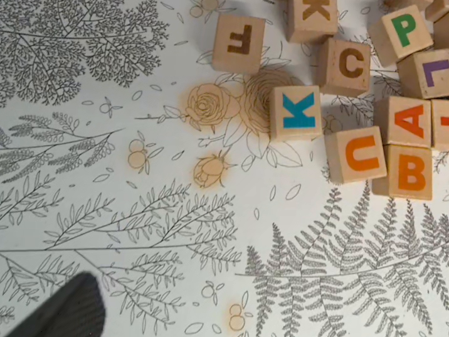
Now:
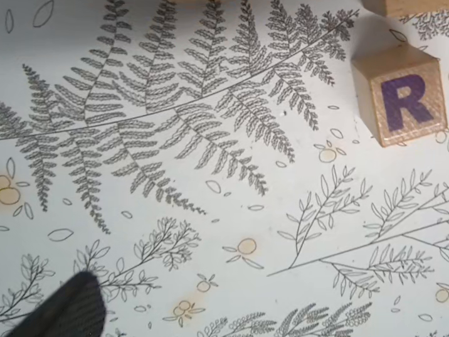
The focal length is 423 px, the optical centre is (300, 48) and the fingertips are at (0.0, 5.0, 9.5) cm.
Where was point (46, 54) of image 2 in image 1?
[288, 219]
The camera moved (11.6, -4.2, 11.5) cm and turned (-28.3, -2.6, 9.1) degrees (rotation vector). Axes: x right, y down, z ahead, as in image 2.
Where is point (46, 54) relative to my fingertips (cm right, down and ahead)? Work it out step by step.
In image 1: (288, 219)
Lens distortion: small
With the camera's turn undone = (288, 219) rotated by (28.3, 2.6, -9.1) degrees = (317, 0)
Shift in x = 317 - 46 = 271 px
Pixels from centre = 317 - 300 = 17 px
Depth = (focal length * move right - pixels from centre * move ahead) / shift = (423 * 11.6 - 17 * 11.5) / 271 = (4906.8 - 195.5) / 271 = 4711.3 / 271 = 17.4 cm
Right of the camera = (x - centre x) * depth / focal length = (46 - 300) * 17.4 / 423 = -10.4 cm
Down from the camera = (y - centre y) * depth / focal length = (54 - 48) * 17.4 / 423 = 0.2 cm
Offset = (right, down, depth) - fingertips = (-10.4, 0.2, 17.4) - (0.0, 5.0, 9.5) = (-10.4, -4.8, 7.9) cm
Between the fingers? no
